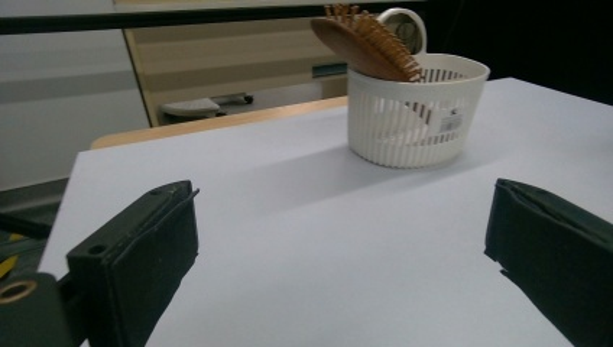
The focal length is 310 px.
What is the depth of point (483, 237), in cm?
26.5
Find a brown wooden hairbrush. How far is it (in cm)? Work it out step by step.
Location: (352, 32)
Edges: (350, 66), (385, 26)
Size in pixels = √((385 - 350)² + (66 - 26)²) = 53 px
True size ≈ 4.8 cm
Depth = focal length × true size / size in pixels = 310 × 4.8 / 53 = 28.1 cm
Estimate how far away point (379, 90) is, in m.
0.315
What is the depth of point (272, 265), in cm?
24.1
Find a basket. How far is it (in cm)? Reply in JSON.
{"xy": [409, 119], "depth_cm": 32.1}
